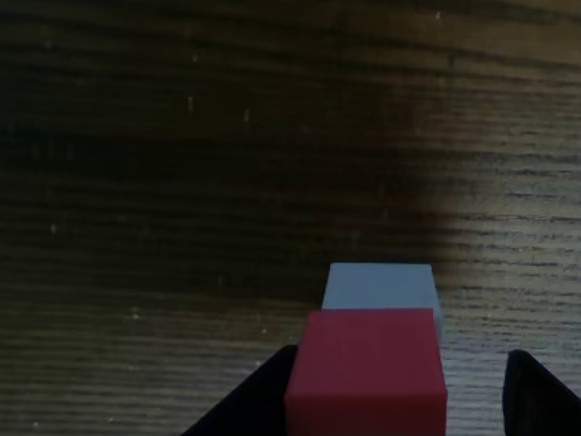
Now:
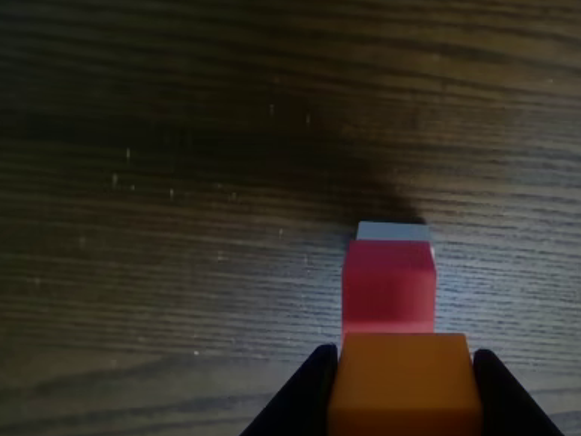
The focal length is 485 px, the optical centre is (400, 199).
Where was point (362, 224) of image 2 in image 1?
[335, 267]
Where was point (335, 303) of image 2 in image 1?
hidden
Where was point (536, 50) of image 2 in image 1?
out of view
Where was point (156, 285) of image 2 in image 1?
[47, 356]
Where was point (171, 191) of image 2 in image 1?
[52, 228]
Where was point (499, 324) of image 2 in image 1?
hidden
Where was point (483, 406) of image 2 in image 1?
on the gripper
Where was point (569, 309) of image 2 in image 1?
out of view
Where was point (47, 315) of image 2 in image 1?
out of view
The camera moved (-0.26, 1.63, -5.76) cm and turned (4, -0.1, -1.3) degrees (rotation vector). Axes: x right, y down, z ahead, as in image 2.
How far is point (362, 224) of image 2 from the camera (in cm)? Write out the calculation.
Same point in image 1: (335, 267)
Lens distortion: small
Without the rotation = (335, 267) rotated by (-4, 0.1, 1.3) degrees = (333, 300)
Parallax in y = 300 - 224 = 76 px
Pixels from centre = 300 - 199 = 101 px
Depth = (focal length * move down - pixels from centre * move ahead) / parallax = (485 * 1.63 - 101 * (-5.76)) / 76 = (790.55 - (-581.76)) / 76 = 1372.31 / 76 = 18.1 cm
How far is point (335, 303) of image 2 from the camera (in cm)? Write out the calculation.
Same point in image 1: hidden, so can't triangulate
Depth by eye: about 18.9 cm
